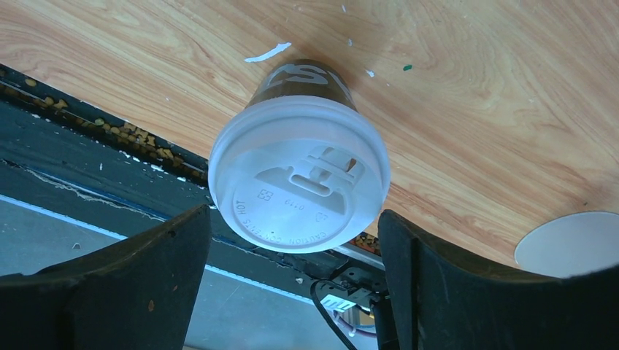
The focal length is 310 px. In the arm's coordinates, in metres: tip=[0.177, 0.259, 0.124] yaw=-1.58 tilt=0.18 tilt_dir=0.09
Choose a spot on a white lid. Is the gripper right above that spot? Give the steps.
White lid: at (299, 174)
Spot straight below the gripper: (294, 208)
Gap right in the picture ~ 0.004 m
Gap up in the picture ~ 0.021 m
Picture right, in the arm's axes = (cos(yaw), sin(yaw)) = (cos(-1.58), sin(-1.58)) = (-0.009, -1.000)
Picture up, in the arm's axes = (-sin(yaw), cos(yaw)) = (1.000, -0.009)
Move = gap right * picture right + gap up * picture up = 0.004 * (-0.009, -1.000) + 0.021 * (1.000, -0.009) = (0.021, -0.004) m
Target = tip + move = (0.177, 0.259) + (0.021, -0.004) = (0.198, 0.255) m
Distance to move = sqrt(0.021**2 + (-0.004)**2) = 0.021 m
Lined up (within 0.02 m)? 0.021 >= 0.02, so no
